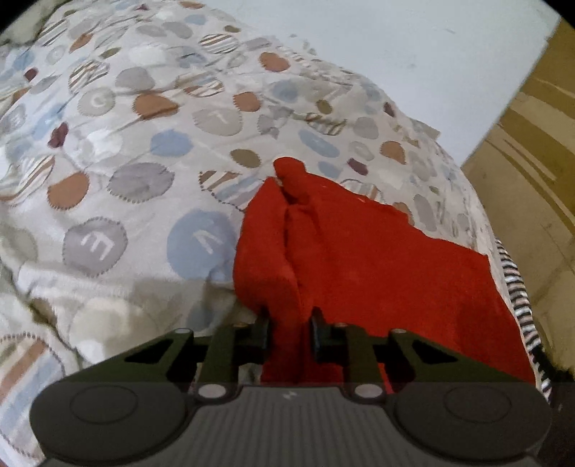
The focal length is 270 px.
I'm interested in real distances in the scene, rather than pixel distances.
Question: Work out how far the point at (210, 283) is from the point at (196, 294).
Answer: 1.3 cm.

Question: What's the depth to the point at (455, 215)?
[A] 50.3 cm
[B] 25.6 cm
[C] 18.3 cm
[D] 35.9 cm
Answer: [A]

Question: Need depth of the point at (210, 283) from the camera.
[A] 18.3 cm
[B] 9.2 cm
[C] 36.3 cm
[D] 71.9 cm
Answer: [A]

Question: Determine the distance from the point at (353, 58) to the point at (107, 199).
[A] 264.8 cm
[B] 134.9 cm
Answer: [B]

Question: If you stretched a string from the point at (455, 215) straight to the point at (432, 73), how long would it be?
[A] 106.5 cm
[B] 216.3 cm
Answer: [A]

Question: Range to the point at (390, 42)?
[A] 202.0 cm
[B] 45.7 cm
[C] 96.1 cm
Answer: [C]

Question: Would you say the point at (196, 294) lies more than 7 cm from where the camera is?
[A] No
[B] Yes
Answer: [B]

Question: Report the depth value at the point at (432, 73).
[A] 102.3 cm
[B] 51.1 cm
[C] 204.8 cm
[D] 410.0 cm
Answer: [A]

